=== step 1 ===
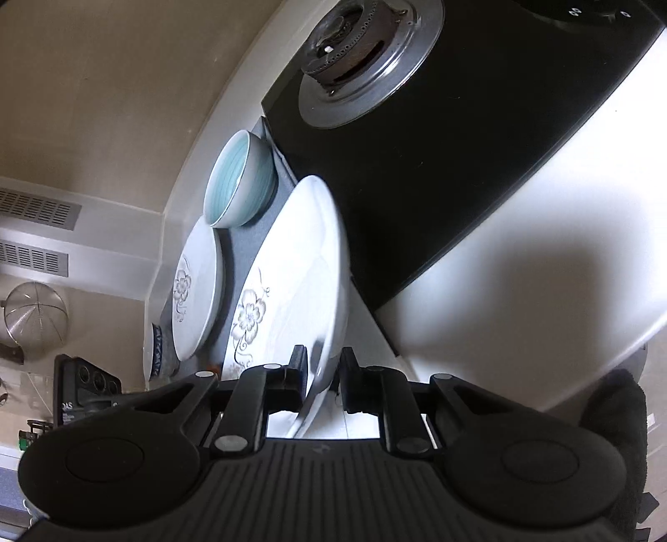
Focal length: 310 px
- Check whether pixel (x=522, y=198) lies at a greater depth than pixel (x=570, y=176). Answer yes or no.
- Yes.
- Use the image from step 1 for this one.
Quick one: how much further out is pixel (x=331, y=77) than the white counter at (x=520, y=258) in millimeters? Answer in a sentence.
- I'd say 115 mm.
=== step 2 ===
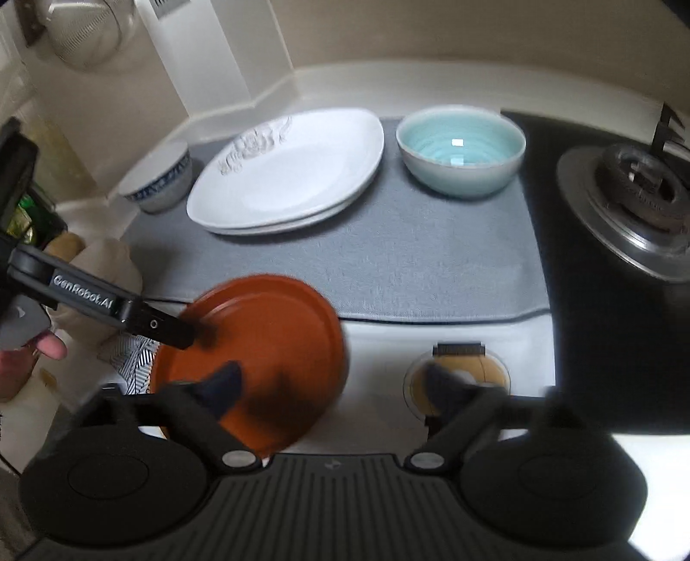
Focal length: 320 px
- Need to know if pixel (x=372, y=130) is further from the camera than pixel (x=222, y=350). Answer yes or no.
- Yes.
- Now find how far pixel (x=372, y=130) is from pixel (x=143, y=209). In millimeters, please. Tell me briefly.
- About 317 mm.
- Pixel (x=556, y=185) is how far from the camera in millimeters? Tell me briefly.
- Somewhere near 254 mm.
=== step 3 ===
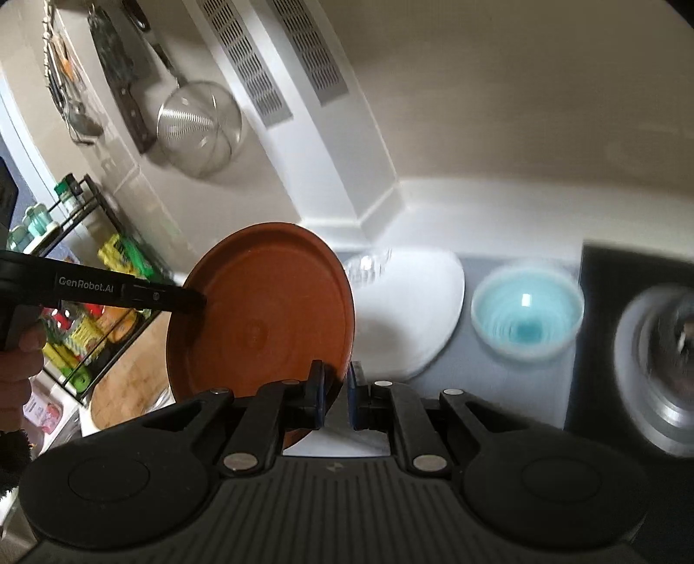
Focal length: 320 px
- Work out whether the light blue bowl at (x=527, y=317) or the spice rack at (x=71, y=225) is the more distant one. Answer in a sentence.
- The more distant is the spice rack.
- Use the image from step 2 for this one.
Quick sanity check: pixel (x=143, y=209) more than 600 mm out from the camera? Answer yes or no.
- No.
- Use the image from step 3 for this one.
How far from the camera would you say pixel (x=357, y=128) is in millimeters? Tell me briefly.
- 518 mm or so.
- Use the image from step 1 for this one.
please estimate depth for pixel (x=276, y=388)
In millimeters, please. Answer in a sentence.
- It's roughly 94 mm from the lens.
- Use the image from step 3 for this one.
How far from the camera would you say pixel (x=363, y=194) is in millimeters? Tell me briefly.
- Estimated at 557 mm.
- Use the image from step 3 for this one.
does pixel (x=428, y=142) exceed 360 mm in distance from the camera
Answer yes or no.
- Yes.
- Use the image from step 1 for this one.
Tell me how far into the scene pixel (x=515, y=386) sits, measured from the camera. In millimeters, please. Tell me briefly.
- 128 mm, roughly.
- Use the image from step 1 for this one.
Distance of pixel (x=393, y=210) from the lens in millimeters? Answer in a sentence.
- The camera is 200 mm from pixel (x=393, y=210).
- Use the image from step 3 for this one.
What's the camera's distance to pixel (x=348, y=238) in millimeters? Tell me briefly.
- Looks like 595 mm.
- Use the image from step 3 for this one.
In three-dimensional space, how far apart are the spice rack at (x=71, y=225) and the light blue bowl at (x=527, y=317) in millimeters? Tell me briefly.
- approx 922 mm
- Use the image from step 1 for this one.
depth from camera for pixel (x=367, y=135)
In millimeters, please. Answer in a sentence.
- Its depth is about 229 mm.
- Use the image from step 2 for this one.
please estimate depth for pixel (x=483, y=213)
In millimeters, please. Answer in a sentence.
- It's roughly 249 mm from the lens.
